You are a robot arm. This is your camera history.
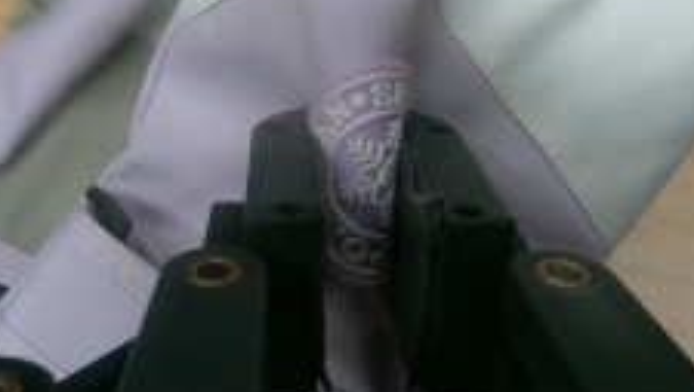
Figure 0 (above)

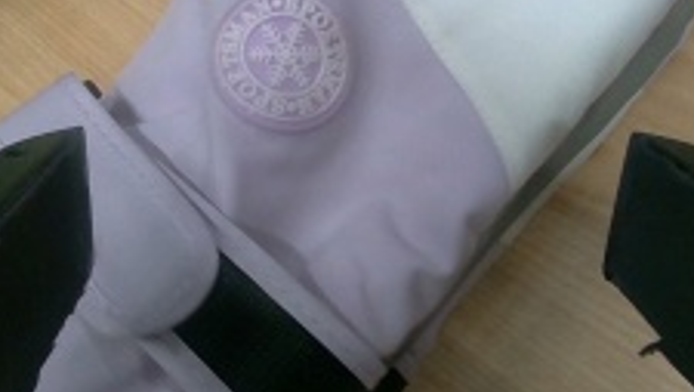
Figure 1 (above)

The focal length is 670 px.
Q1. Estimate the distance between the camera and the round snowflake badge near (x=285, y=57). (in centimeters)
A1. about 12.6 cm

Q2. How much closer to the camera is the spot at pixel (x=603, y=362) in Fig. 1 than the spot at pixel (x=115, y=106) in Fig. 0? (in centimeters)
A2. 7.5 cm

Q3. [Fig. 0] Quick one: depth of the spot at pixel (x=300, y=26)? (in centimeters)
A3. about 8.4 cm

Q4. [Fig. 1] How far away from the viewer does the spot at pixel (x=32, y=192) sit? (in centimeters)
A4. about 7.6 cm

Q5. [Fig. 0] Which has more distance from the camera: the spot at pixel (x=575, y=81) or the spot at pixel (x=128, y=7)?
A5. the spot at pixel (x=128, y=7)

